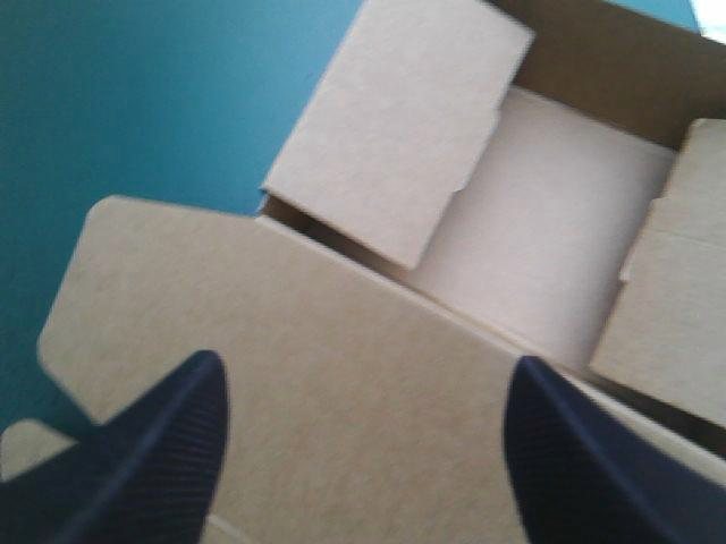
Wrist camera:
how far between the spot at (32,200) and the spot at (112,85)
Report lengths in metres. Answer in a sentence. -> They're about 0.115 metres apart.
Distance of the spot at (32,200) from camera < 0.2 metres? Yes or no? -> No
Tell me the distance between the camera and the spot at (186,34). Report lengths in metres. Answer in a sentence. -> It's 0.483 metres away.
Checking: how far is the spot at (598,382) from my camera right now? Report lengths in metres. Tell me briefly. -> Estimated at 0.370 metres.
